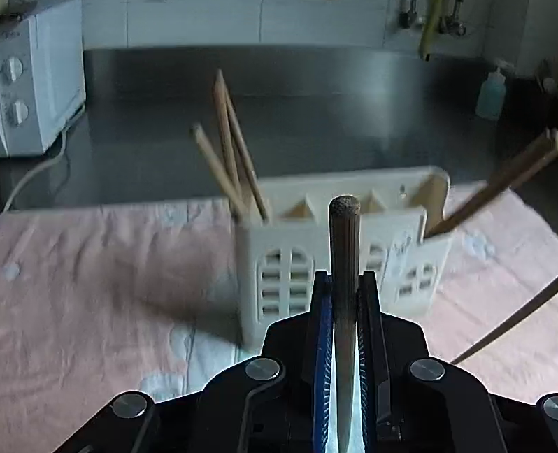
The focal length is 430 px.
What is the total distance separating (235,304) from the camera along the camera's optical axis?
17.06 inches

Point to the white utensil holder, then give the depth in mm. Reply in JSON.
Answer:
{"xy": [274, 276], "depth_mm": 335}

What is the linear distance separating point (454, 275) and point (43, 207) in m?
0.565

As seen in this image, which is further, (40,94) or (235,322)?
(40,94)

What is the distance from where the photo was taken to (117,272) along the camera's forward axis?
1.505 feet

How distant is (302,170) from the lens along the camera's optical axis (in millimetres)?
711

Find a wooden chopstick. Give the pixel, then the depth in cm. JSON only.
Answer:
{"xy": [344, 255], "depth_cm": 11.0}

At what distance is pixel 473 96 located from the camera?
3.685ft

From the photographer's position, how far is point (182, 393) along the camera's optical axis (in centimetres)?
34.2

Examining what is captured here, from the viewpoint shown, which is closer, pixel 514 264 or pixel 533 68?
pixel 514 264

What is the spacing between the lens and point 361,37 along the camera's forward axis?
3.382ft

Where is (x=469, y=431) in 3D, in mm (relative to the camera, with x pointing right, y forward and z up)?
(30, 62, -36)

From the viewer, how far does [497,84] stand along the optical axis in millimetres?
961

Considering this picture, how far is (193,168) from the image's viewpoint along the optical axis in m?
0.695

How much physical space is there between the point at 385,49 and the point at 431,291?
86.0 cm

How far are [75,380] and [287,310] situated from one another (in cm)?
20.3

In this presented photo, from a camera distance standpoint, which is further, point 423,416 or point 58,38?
point 58,38

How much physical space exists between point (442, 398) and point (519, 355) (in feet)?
1.229

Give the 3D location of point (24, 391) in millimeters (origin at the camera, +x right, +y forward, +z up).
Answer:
(-232, 317, -151)
